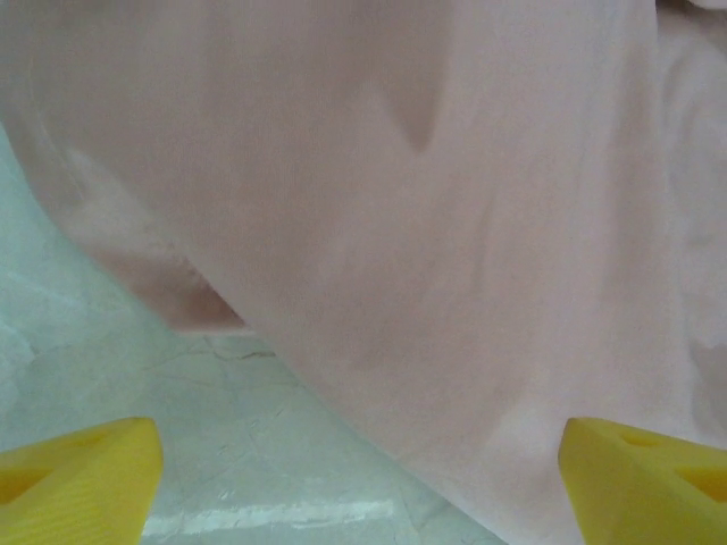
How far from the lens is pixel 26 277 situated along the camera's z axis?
0.377 ft

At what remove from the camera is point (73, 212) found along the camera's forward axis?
119 millimetres

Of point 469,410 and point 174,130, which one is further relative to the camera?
point 469,410

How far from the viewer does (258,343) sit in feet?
0.468

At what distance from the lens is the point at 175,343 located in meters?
0.132

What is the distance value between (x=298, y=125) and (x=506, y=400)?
0.415ft

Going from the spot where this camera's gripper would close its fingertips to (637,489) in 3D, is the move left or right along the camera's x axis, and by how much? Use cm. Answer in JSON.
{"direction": "right", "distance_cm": 4.4}

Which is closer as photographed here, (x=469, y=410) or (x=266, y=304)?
(x=266, y=304)

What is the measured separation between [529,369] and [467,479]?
0.050m

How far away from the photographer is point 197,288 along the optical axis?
133 mm

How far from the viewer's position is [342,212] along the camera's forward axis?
145 millimetres

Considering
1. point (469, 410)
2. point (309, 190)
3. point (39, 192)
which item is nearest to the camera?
point (39, 192)

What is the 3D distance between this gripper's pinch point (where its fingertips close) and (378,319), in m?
0.062

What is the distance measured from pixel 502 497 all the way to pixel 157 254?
154mm

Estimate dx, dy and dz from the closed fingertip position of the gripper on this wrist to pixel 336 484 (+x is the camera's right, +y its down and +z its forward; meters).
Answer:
(-0.008, 0.039, 0.064)

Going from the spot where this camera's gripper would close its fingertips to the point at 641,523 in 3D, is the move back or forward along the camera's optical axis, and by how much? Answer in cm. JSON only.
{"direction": "back", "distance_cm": 2.4}

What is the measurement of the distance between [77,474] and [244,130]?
0.333 feet

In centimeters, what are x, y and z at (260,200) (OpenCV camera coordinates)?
(-2.9, -2.2, 13.6)

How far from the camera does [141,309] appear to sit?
0.417 ft

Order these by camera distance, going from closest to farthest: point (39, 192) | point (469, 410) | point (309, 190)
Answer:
point (39, 192) < point (309, 190) < point (469, 410)

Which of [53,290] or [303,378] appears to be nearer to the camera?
[53,290]

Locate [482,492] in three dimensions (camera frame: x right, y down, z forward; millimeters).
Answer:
(48, 83, 169)

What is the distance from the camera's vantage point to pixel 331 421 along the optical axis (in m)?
0.155

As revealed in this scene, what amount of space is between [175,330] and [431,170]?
100 millimetres

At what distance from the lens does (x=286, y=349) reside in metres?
0.142

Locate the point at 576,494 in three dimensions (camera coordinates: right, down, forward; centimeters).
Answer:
(4.4, 4.4, 8.9)

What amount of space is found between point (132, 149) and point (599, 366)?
0.669 feet
